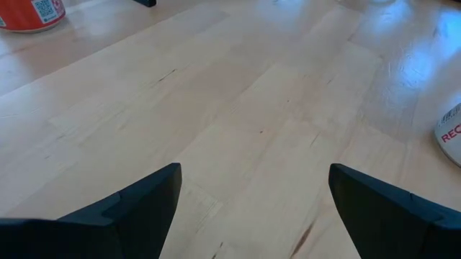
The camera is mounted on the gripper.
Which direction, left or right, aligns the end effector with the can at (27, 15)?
left
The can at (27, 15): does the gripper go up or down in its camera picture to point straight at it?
up
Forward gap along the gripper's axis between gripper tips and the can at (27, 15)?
approximately 5.3 inches
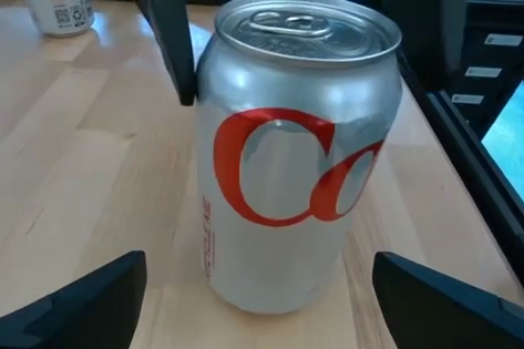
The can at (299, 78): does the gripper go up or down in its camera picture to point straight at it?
up
